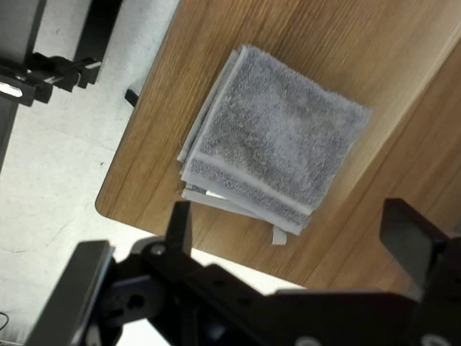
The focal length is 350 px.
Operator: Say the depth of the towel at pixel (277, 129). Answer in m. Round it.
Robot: Somewhere near 0.38 m.
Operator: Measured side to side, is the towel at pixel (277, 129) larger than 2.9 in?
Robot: yes
